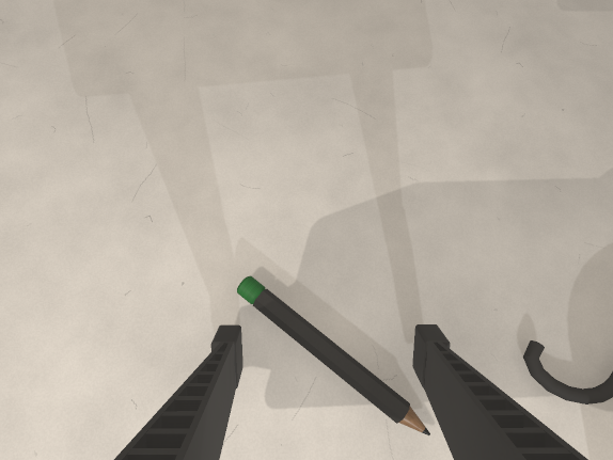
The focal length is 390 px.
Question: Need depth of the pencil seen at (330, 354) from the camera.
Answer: About 16.2 centimeters.

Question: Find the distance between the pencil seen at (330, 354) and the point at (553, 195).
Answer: Just about 14.5 centimeters.

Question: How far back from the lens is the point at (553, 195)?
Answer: 20.7 centimeters, roughly.

